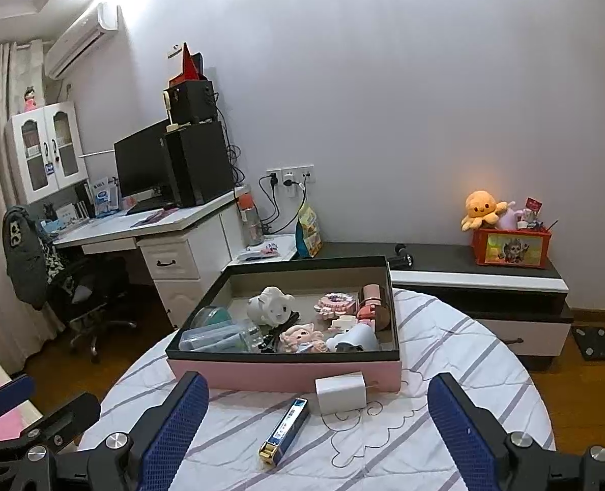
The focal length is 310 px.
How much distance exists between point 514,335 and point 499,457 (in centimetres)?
125.4

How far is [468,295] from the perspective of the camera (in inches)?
41.55

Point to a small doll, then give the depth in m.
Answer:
(301, 337), 0.358 m

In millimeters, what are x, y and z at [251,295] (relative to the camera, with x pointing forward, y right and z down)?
(548, -91, 88)

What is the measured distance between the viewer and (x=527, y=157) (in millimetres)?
1075

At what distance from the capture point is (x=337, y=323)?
373 mm

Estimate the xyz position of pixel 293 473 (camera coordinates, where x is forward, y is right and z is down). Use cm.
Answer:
(23.0, -1.0, 20.5)

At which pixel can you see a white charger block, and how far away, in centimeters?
[340,393], 28.2 centimeters

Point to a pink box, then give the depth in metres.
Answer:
(281, 374), 0.320 metres

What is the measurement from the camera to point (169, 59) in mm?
1209

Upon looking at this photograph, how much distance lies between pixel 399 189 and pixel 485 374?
1155 millimetres

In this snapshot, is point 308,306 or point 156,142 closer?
point 308,306

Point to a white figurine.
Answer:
(271, 306)

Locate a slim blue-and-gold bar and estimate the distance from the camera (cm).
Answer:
(286, 425), 27.0 cm

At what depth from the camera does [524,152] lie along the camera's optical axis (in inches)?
42.31

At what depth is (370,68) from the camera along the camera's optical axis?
1186 millimetres

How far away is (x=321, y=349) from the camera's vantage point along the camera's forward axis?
0.329 meters

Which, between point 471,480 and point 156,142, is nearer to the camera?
point 471,480

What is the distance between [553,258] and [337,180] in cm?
112.4

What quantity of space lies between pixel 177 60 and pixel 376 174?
1068 mm

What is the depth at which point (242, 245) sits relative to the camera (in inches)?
61.32

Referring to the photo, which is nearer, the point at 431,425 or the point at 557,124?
the point at 431,425
